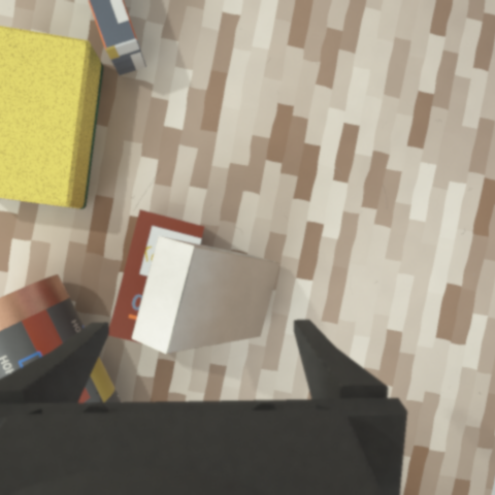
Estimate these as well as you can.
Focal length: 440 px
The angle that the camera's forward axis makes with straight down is 6 deg.
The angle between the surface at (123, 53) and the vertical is 0 deg.
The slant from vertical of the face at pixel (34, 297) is 45 deg.
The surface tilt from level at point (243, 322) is 57 deg.
